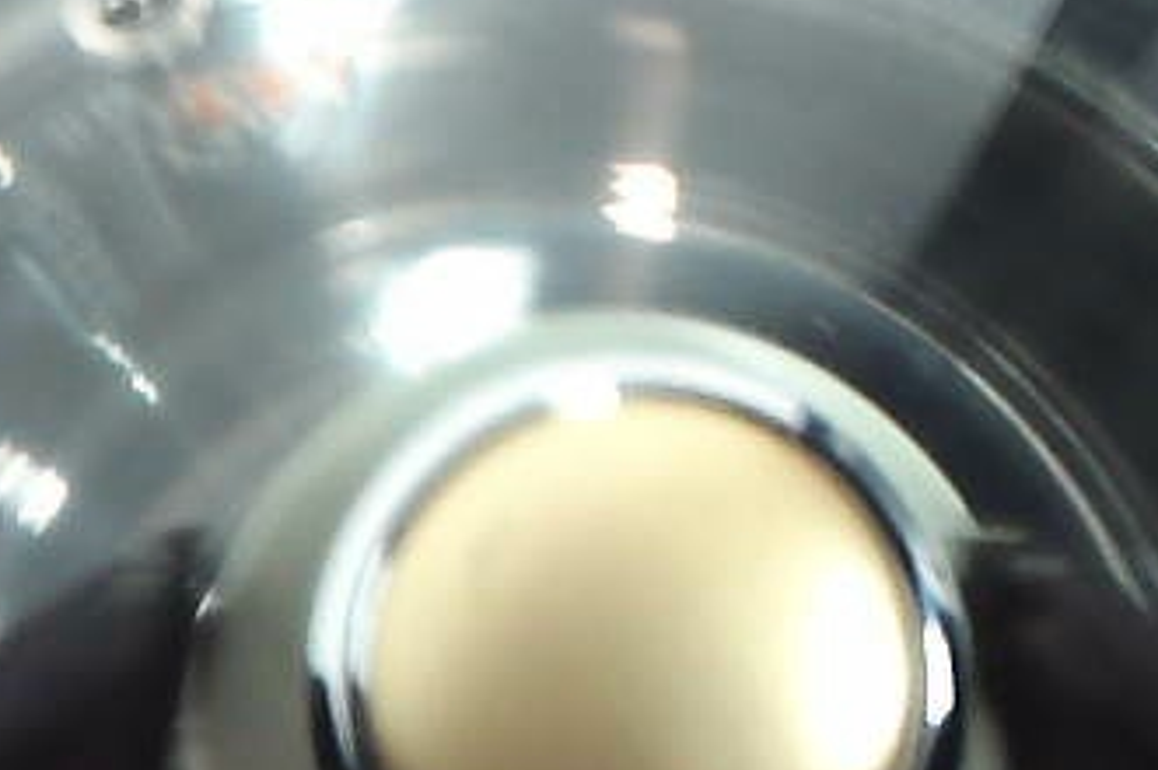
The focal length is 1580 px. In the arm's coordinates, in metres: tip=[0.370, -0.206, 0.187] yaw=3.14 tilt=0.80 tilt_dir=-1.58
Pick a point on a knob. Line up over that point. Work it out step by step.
Knob: at (648, 684)
Where the gripper would land: (585, 575)
Gap right in the image: about 0.004 m
Gap up in the image: about -0.013 m
Image right, in the arm's axes = (cos(yaw), sin(yaw)) = (cos(3.14), sin(3.14)) = (-1.000, 0.002)
Image up, in the arm's axes = (-sin(yaw), cos(yaw)) = (-0.002, -1.000)
Move = gap right * image right + gap up * image up = 0.004 * (-1.000, 0.002) + (-0.013) * (-0.002, -1.000) = (-0.004, 0.013) m
New position = tip + move = (0.370, -0.206) + (-0.004, 0.013) = (0.366, -0.193) m
Length of the move = sqrt((-0.004)^2 + 0.013^2) = 0.014 m
Lined up before the move (within 0.02 m)? 0.014 < 0.02, so yes
